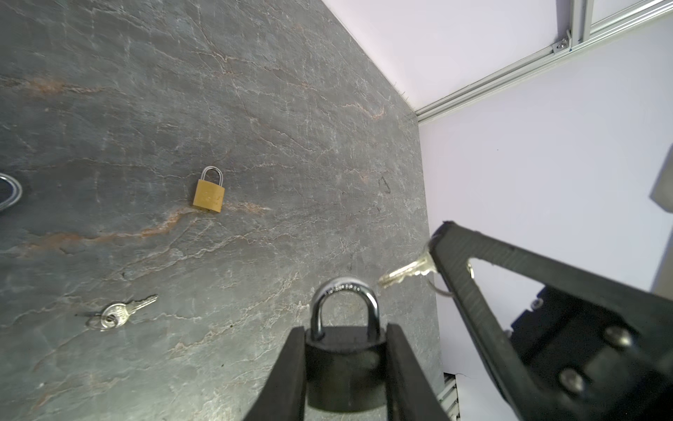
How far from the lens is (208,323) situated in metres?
0.211

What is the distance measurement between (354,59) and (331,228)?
363 mm

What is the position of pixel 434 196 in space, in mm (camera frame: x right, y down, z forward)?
(281, -31, 708)

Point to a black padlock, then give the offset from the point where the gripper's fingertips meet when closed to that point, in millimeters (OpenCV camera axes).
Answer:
[344,367], offset (2, -4, -20)

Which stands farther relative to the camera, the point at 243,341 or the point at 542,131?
the point at 542,131

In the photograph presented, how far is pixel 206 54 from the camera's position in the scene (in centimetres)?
25.6

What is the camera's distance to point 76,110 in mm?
172

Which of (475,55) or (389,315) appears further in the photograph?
(475,55)

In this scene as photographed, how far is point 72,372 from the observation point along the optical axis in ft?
0.490

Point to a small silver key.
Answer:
(404, 273)

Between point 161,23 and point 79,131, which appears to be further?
point 161,23

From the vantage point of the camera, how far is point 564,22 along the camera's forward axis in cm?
53.2

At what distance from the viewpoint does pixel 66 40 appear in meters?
0.175

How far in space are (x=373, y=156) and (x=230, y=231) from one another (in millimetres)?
334

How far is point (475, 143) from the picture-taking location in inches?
26.67

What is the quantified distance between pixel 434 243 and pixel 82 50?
0.281 metres

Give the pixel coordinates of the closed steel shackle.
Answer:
(346, 291)

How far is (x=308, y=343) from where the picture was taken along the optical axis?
0.268ft

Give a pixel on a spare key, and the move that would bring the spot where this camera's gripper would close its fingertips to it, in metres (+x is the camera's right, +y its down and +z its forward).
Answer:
(120, 313), offset (-0.157, 0.020, 0.075)

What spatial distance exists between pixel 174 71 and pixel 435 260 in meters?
0.278

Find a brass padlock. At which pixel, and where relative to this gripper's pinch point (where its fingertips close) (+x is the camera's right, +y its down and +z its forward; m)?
(208, 195), offset (-0.123, -0.061, 0.126)

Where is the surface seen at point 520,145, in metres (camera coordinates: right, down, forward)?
(0.462, -0.150, 0.609)
